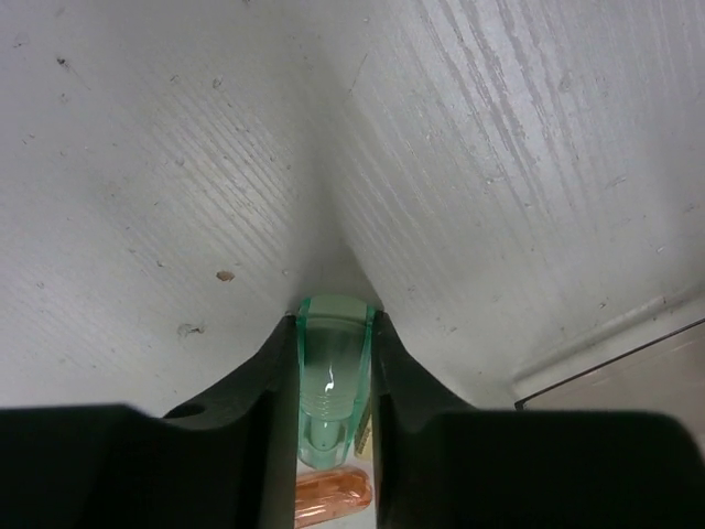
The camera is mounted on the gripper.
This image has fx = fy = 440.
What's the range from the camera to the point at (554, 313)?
148 millimetres
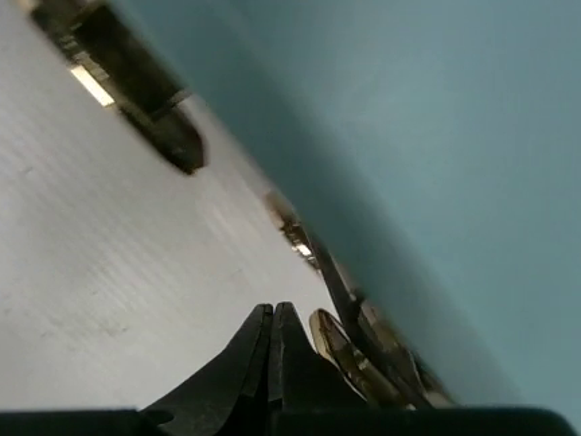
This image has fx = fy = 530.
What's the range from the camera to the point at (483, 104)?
208 millimetres
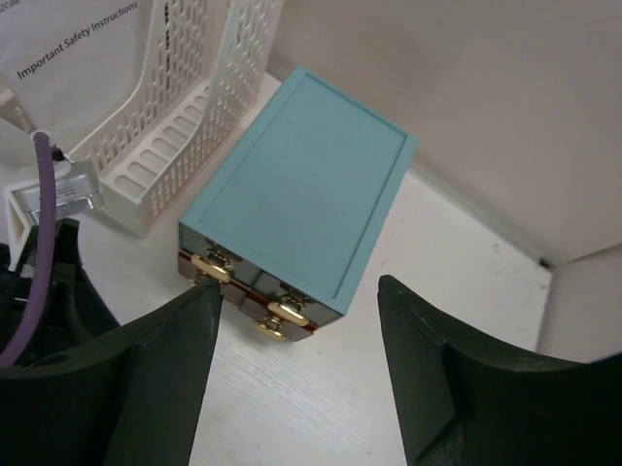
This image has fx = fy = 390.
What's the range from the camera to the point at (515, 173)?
551 millimetres
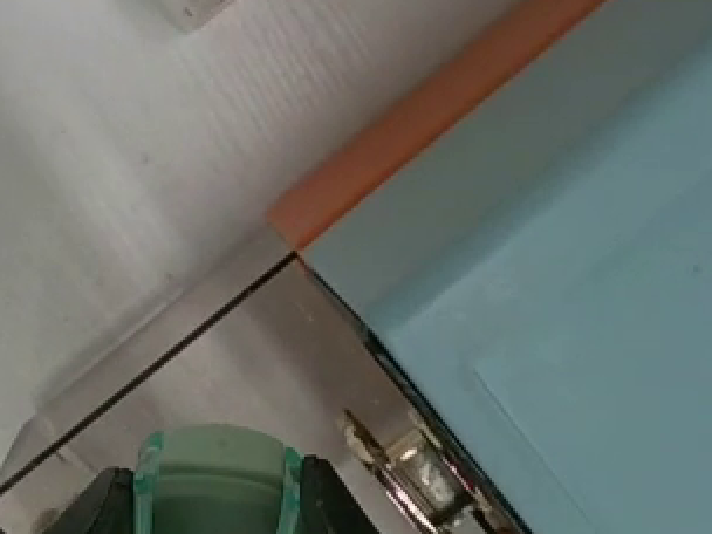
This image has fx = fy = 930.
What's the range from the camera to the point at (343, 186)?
226 millimetres
